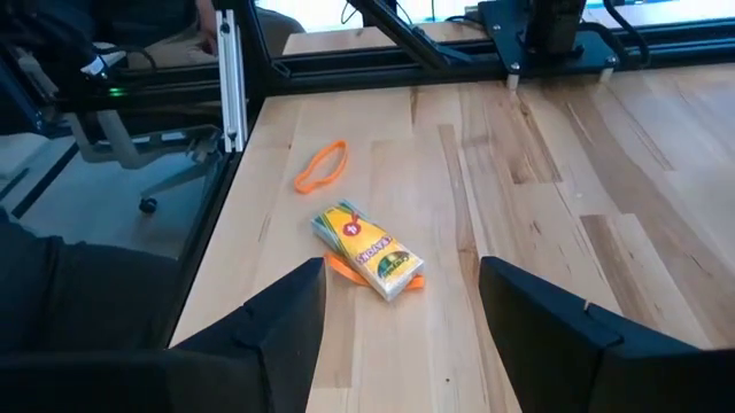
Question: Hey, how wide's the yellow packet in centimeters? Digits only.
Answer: 3.8

